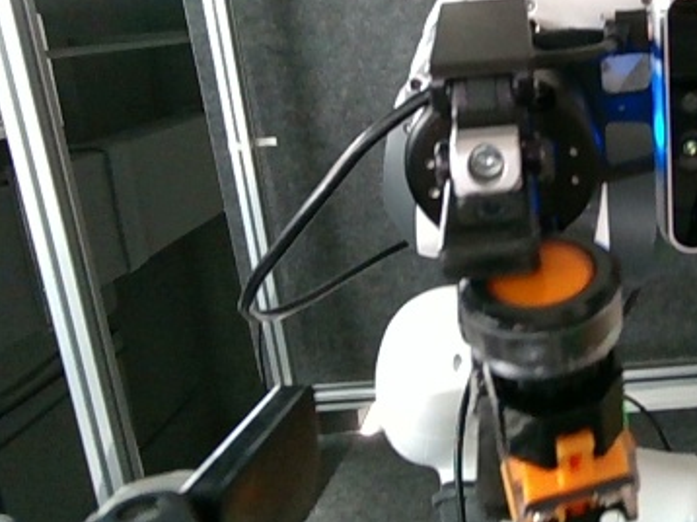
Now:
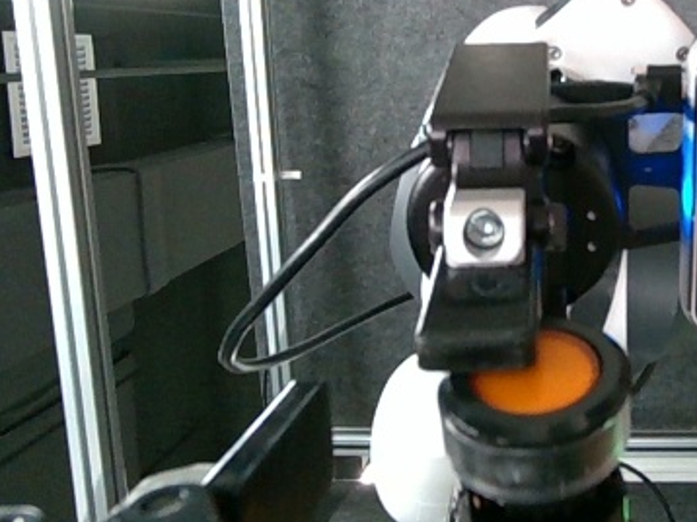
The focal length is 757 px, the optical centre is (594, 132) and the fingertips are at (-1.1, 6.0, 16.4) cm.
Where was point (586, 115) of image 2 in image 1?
[563, 60]
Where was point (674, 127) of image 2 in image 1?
[643, 68]
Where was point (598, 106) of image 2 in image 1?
[573, 51]
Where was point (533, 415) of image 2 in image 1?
[542, 306]
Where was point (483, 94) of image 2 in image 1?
[473, 45]
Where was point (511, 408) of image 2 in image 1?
[523, 302]
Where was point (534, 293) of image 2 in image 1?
[533, 213]
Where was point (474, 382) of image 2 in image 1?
[490, 286]
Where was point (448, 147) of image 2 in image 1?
[447, 93]
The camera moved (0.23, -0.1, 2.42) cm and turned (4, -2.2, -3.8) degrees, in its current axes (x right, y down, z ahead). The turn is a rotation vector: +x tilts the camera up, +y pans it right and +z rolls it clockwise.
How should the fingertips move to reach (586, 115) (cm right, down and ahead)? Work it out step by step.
Match in image 1: (563, 60)
Lens distortion: small
With the camera's turn undone = (563, 60) rotated by (-4, 2.2, 3.8) degrees = (595, 112)
Shift in x = 595 - 586 = 9 px, too small to triangulate
Depth by eye ~ 24.3 cm
Right of the camera = (x - centre x) * depth / focal length = (586 - 594) * 24.3 / 757 = -0.3 cm
Down from the camera = (y - centre y) * depth / focal length = (115 - 132) * 24.3 / 757 = -0.5 cm
From the fingertips = (right, down, depth) - fingertips = (-0.3, -0.5, 24.3) - (-1.1, 6.0, 16.4) = (0.8, -6.5, 7.9) cm
Between the fingers? no
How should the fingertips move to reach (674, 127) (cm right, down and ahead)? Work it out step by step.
Match in image 1: (643, 68)
Lens distortion: small
With the camera's turn undone = (643, 68) rotated by (-4, 2.2, 3.8) degrees = (674, 125)
Shift in y = 125 - 127 = -2 px, too small to triangulate
Depth by eye ~ 28.3 cm
Right of the camera = (x - centre x) * depth / focal length = (674 - 594) * 28.3 / 757 = 3.0 cm
Down from the camera = (y - centre y) * depth / focal length = (127 - 132) * 28.3 / 757 = -0.2 cm
From the fingertips = (right, down, depth) - fingertips = (3.0, -0.2, 28.3) - (-1.1, 6.0, 16.4) = (4.1, -6.2, 11.9) cm
Between the fingers? no
